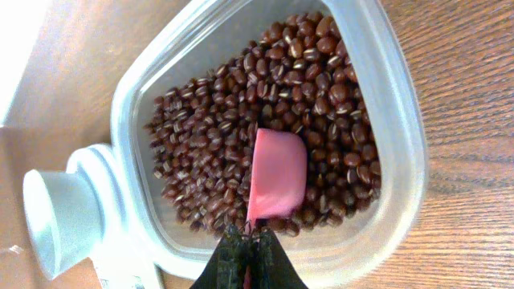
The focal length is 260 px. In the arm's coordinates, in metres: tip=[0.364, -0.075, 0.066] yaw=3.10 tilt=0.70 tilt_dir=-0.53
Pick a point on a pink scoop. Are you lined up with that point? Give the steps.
Pink scoop: at (279, 168)
Going straight down, the gripper lands at: (282, 222)
Error right in the picture ≈ 0.000 m
Error up in the picture ≈ 0.024 m
Picture right, in the arm's axes = (cos(yaw), sin(yaw)) = (cos(3.10), sin(3.10)) = (-0.999, 0.042)
Picture up, in the arm's axes = (-sin(yaw), cos(yaw)) = (-0.042, -0.999)
Move = error right × picture right + error up × picture up = 0.000 × (-0.999, 0.042) + 0.024 × (-0.042, -0.999) = (-0.001, -0.024) m
New position = tip + move = (0.364, -0.075) + (-0.001, -0.024) = (0.363, -0.099) m
Distance to move = √((-0.001)² + (-0.024)²) = 0.024 m
Lined up (within 0.02 m)? 0.024 ≥ 0.02, so no
